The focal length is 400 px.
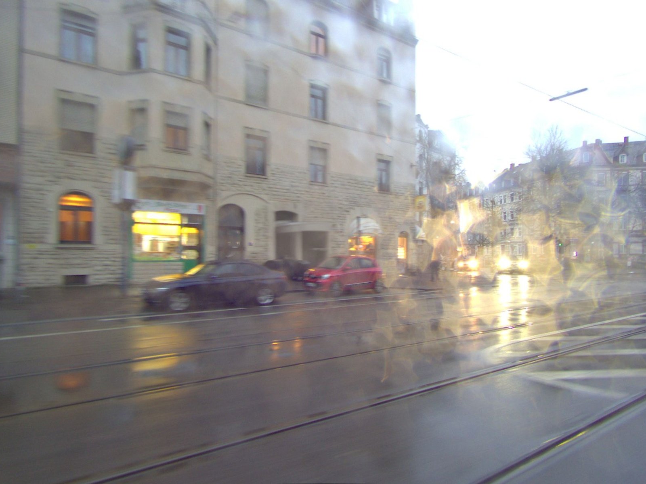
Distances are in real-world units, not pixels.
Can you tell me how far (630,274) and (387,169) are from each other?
15.6 metres

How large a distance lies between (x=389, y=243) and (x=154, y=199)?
1433cm

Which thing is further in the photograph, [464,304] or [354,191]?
[354,191]

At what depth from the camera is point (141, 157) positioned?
16.4m

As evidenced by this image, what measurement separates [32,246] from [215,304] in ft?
26.6

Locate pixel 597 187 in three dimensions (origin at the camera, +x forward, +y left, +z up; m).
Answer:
(65.59, -45.70, 8.75)

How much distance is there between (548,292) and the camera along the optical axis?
107 feet

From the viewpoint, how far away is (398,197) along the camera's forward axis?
1022 inches

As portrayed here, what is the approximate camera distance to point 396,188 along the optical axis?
25.9 metres

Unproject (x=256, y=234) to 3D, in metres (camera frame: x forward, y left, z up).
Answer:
(20.17, 3.36, 0.33)

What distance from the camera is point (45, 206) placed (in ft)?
50.1

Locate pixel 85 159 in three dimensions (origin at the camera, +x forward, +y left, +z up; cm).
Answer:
(1607, 949, 316)

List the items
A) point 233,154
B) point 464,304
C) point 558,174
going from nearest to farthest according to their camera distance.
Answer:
point 464,304 < point 233,154 < point 558,174

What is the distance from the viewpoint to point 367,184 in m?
24.4

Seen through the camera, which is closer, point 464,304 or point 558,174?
point 464,304

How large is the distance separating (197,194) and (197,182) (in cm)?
69

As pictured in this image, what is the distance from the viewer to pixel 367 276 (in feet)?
54.4

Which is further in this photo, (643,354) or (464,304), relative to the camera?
(643,354)

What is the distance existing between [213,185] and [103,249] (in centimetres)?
541

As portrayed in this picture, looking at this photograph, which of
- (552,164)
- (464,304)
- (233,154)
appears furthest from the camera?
(552,164)

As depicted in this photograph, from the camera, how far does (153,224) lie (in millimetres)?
20718

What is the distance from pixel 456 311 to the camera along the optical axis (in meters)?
9.71

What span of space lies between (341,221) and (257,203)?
5354 mm
